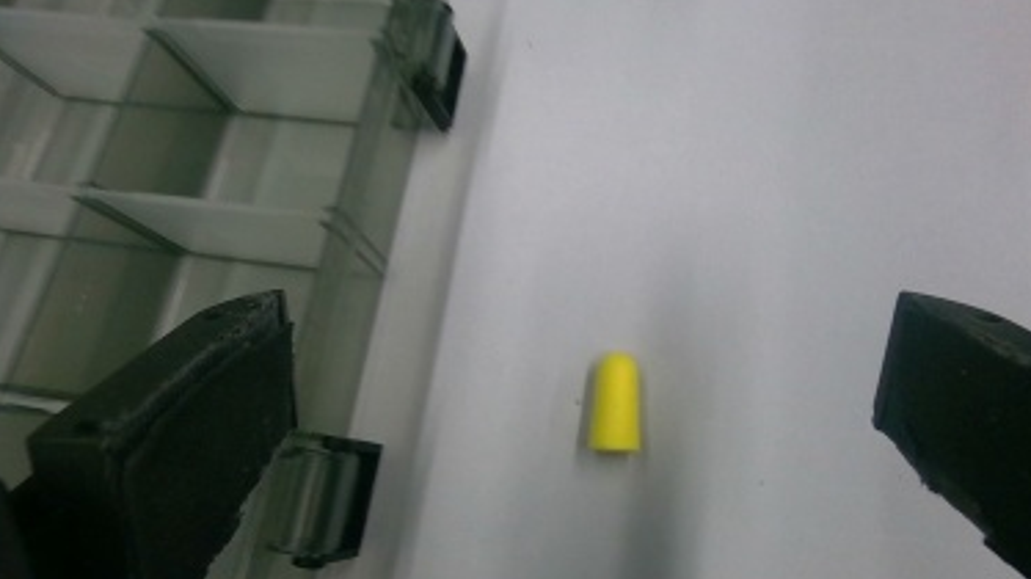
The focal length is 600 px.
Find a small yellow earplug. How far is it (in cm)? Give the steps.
Position in the image: (616, 423)
Edge pixels: (614, 354), (614, 450)
Span in the image = 450 − 354 = 96 px
Physical span ≈ 2.4 cm
Depth = focal length × physical span ÷ span in the image = 600 × 2.4 ÷ 96 = 15.0 cm
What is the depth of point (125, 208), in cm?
14.5
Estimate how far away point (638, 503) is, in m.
0.150
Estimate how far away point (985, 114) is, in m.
0.174
